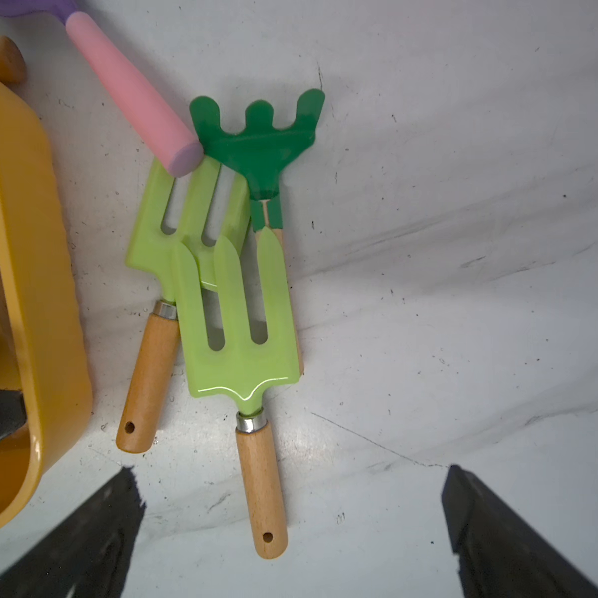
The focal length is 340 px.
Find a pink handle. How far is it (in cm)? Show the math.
Position in the image: (173, 142)
Edges: (117, 104), (147, 80)
Size in the image = √((147 − 117)² + (104 − 80)²) = 38 px
Physical size ≈ 2.2 cm
Distance from the camera = focal length × physical size ÷ size in the image = 340 × 2.2 ÷ 38 = 19.7 cm
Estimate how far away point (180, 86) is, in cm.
21.5
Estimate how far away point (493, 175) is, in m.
0.217
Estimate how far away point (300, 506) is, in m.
0.230
